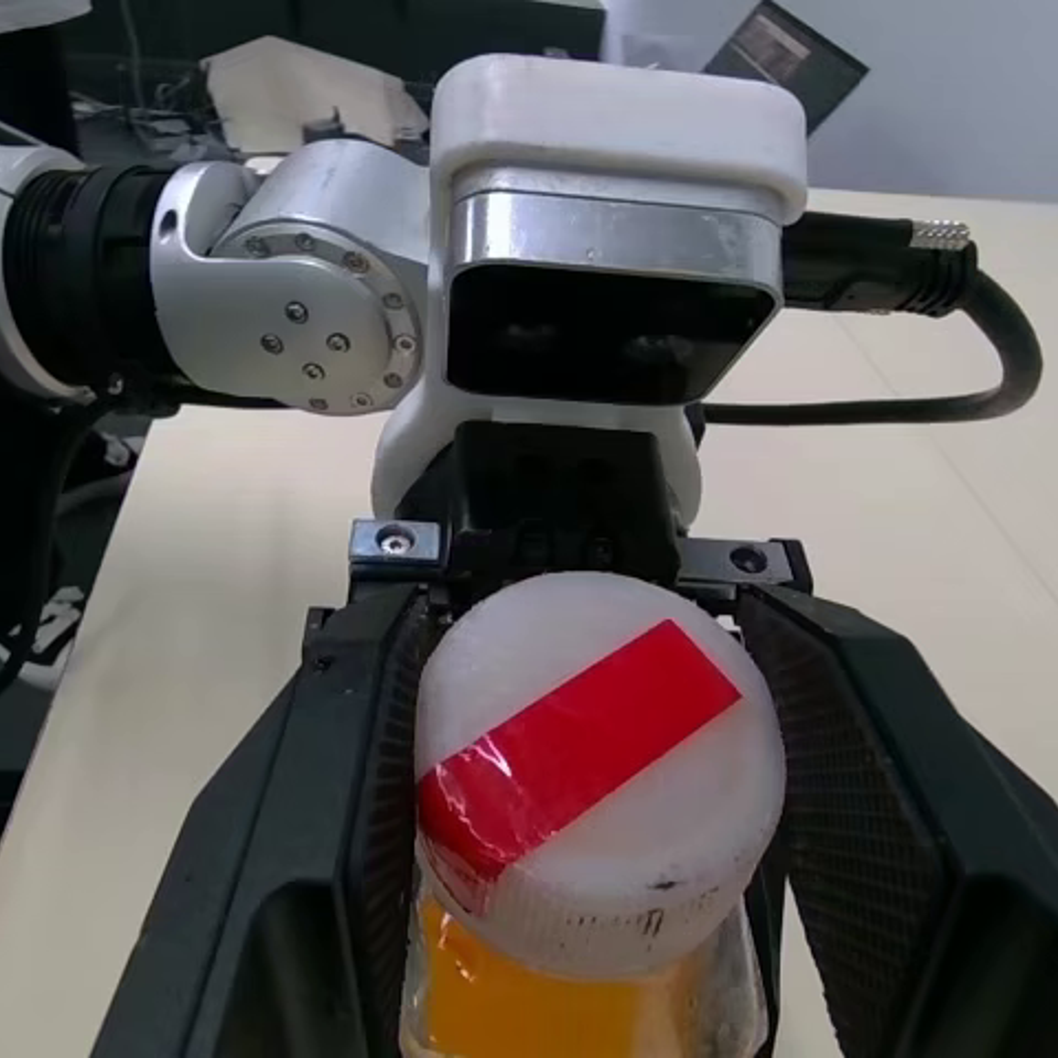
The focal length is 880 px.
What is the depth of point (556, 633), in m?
0.091
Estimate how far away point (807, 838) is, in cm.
8.4
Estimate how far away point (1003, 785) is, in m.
0.065
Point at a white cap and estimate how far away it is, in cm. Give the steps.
Position in the image: (596, 772)
Endpoints: (599, 574), (599, 977)
Apparent size = 977 - 574 = 403 px
Physical size: about 4.0 cm
Depth = focal length * physical size / apparent size = 880 * 4.0 / 403 = 8.7 cm
